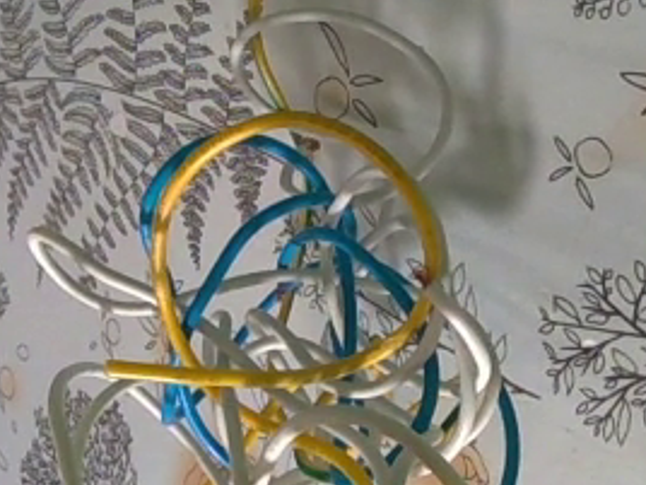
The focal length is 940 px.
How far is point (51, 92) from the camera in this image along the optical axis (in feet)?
0.77

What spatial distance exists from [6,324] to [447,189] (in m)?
0.16

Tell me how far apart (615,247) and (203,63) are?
0.10m

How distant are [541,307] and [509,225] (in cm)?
1.3

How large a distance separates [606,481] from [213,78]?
106 mm

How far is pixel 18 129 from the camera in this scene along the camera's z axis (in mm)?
247

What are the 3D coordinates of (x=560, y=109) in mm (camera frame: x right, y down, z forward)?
(34, -19, 131)

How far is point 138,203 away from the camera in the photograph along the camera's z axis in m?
0.21

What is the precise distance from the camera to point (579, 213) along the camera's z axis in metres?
0.13

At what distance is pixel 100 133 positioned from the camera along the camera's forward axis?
218mm

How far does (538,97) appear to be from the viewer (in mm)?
133

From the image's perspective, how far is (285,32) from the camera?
0.17m

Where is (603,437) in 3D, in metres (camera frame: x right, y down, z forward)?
(0.039, 0.027, 0.130)

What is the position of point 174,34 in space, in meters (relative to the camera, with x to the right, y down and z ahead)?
(-0.031, -0.043, 0.195)

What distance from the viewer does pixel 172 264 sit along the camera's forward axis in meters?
0.20

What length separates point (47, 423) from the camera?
0.808ft

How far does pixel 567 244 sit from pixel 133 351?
115 mm
